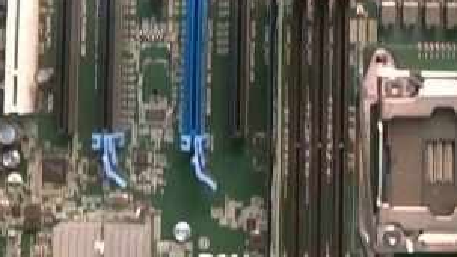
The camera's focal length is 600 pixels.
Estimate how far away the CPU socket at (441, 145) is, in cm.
27.7
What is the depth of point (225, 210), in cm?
28.2
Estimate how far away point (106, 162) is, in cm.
26.8
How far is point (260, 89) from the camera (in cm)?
28.3
